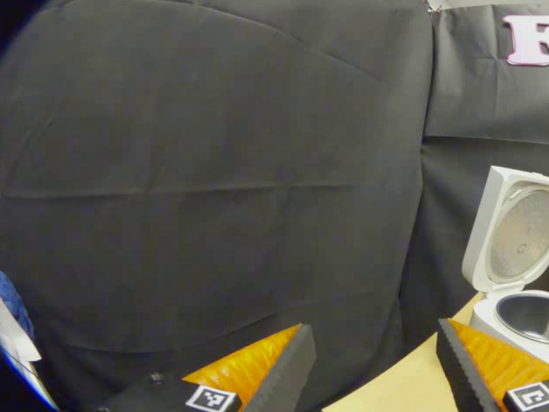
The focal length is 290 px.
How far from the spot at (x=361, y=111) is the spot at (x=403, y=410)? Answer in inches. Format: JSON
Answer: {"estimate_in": 33.2}
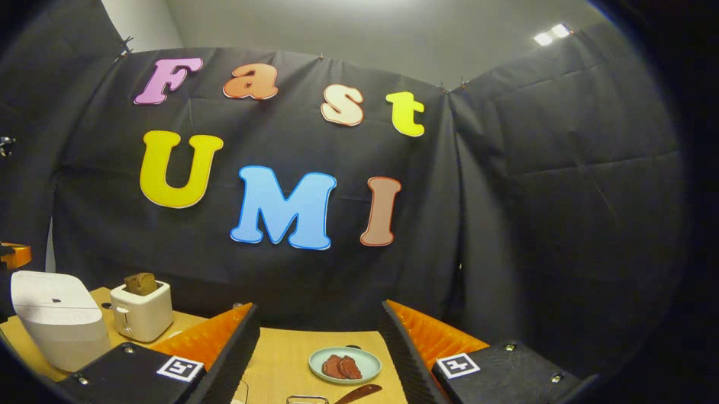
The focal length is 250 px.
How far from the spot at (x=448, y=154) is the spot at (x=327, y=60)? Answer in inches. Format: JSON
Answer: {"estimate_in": 30.7}
